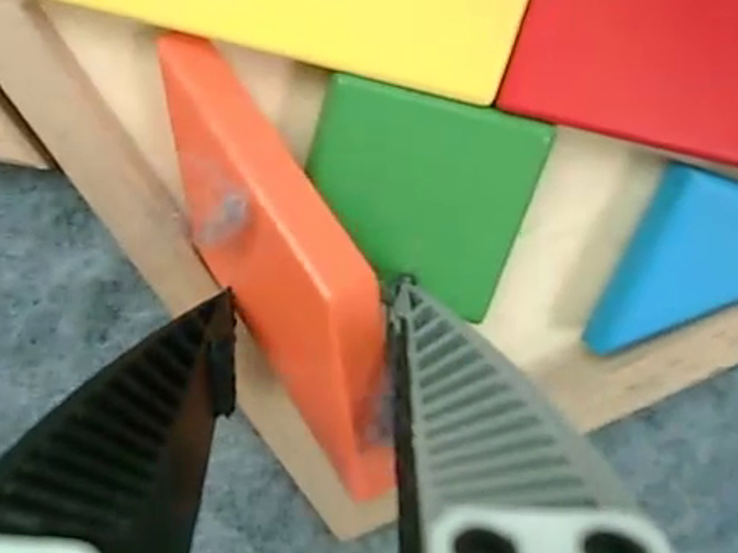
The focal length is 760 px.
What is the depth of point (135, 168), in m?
0.119
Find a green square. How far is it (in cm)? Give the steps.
Position in the image: (429, 180)
Opposite edges: (308, 156), (520, 227)
Size in the image = √((520 − 308)² + (227 − 156)²) = 224 px
Actual size ≈ 3.4 cm
Depth = focal length × actual size ÷ size in the image = 760 × 3.4 ÷ 224 = 11.5 cm
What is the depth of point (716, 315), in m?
0.126
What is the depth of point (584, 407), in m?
0.131
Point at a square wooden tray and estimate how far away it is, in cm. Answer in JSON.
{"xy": [9, 21], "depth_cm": 11.0}
